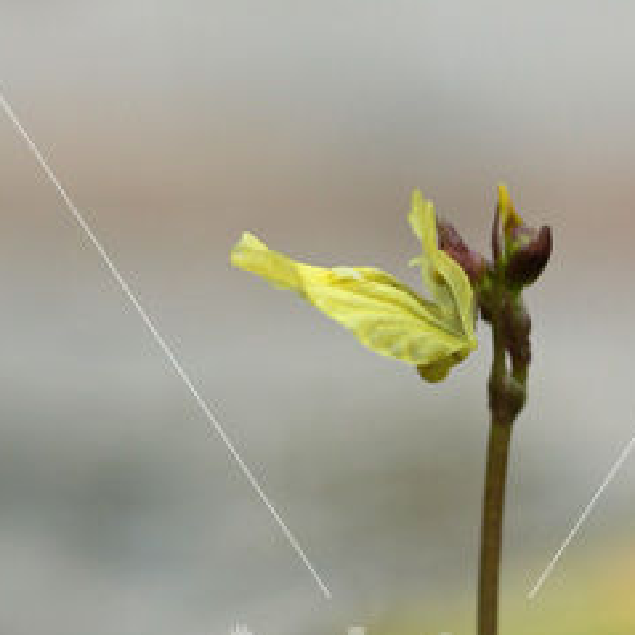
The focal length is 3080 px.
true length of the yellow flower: 1.4 centimetres
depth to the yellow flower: 17.3 centimetres
